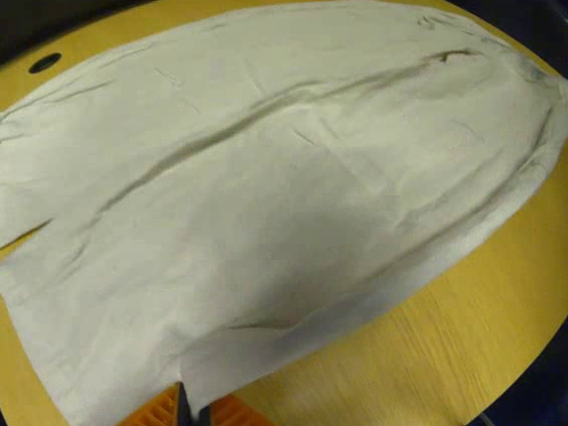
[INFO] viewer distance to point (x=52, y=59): 31.3 cm
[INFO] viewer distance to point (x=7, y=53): 32.8 cm
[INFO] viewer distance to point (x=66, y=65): 29.9 cm
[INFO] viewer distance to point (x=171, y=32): 30.7 cm
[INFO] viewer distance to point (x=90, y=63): 28.0 cm
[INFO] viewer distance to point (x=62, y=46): 33.1 cm
